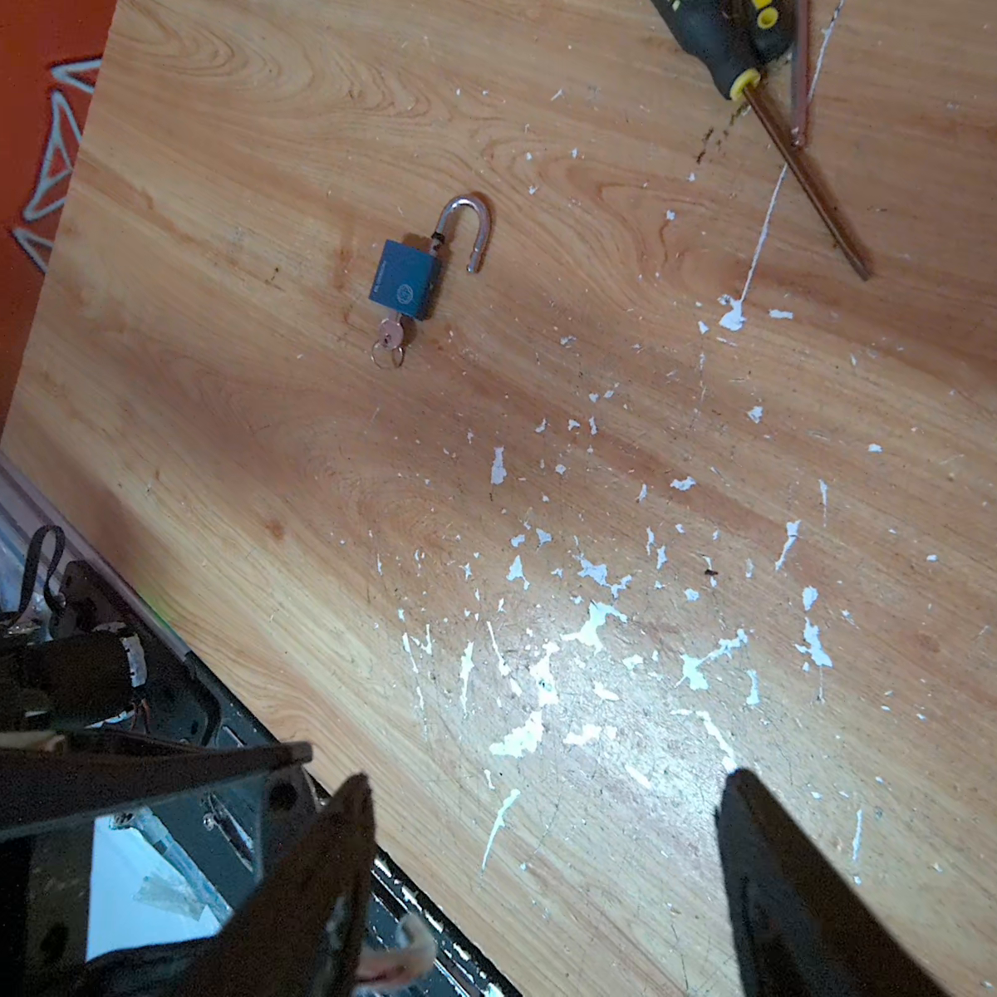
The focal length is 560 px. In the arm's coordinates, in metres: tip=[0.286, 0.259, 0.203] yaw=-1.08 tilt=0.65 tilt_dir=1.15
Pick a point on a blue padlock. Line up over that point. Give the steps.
Blue padlock: pixel (409, 280)
Spot straight below the gripper: (710, 607)
Offset right in the picture ≈ -0.165 m
Offset up in the picture ≈ 0.166 m
Picture right, in the arm's axes = (cos(yaw), sin(yaw)) = (cos(-1.08), sin(-1.08)) = (0.471, -0.882)
Picture up, in the arm's axes = (-sin(yaw), cos(yaw)) = (0.882, 0.471)
Move = offset right × picture right + offset up × picture up = -0.165 × (0.471, -0.882) + 0.166 × (0.882, 0.471) = (0.069, 0.224) m
New position = tip + move = (0.286, 0.259) + (0.069, 0.224) = (0.355, 0.483) m
Length of the move = √(0.069² + 0.224²) = 0.234 m
Lined up to begin with (within 0.02 m)? 0.234 ≥ 0.02, so no
